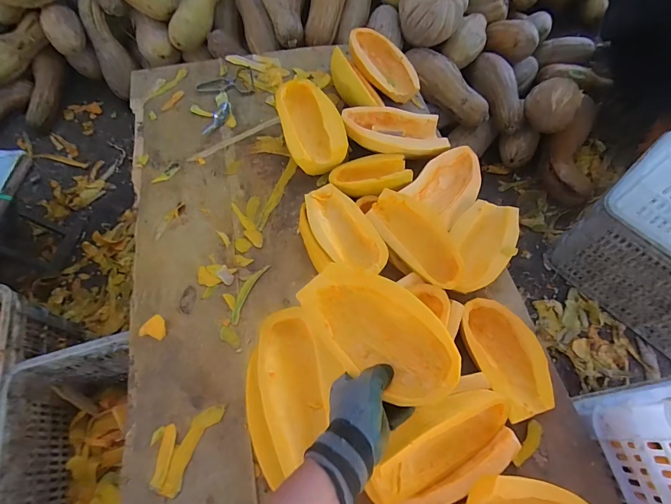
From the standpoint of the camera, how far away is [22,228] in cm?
104.1

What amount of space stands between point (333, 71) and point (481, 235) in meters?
0.51

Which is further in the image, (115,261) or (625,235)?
(115,261)

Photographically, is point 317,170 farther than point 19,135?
No

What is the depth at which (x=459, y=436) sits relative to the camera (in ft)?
1.66

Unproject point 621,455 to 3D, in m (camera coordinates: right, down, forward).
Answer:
(0.414, 0.294, 0.529)

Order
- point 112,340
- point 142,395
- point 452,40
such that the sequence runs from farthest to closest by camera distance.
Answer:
1. point 452,40
2. point 112,340
3. point 142,395

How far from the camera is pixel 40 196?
3.615 feet

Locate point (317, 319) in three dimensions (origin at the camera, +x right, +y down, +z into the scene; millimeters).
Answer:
(-23, 86, 467)

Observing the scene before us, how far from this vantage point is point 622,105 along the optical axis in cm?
111.8

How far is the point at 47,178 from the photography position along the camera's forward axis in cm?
111.5

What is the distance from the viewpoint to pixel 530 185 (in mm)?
1158

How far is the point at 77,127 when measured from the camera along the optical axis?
1199mm

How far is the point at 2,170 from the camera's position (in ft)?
2.78

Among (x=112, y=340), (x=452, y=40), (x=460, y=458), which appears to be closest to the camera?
(x=460, y=458)

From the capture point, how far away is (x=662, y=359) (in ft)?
3.12

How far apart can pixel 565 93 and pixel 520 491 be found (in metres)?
0.99

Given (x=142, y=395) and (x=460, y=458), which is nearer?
(x=460, y=458)

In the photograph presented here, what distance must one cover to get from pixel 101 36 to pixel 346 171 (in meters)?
1.02

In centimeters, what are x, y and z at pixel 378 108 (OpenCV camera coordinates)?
(9.2, -31.0, 79.3)

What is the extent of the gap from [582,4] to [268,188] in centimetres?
154.7

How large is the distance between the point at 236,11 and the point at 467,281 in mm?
1160

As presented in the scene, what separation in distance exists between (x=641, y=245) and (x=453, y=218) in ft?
1.52
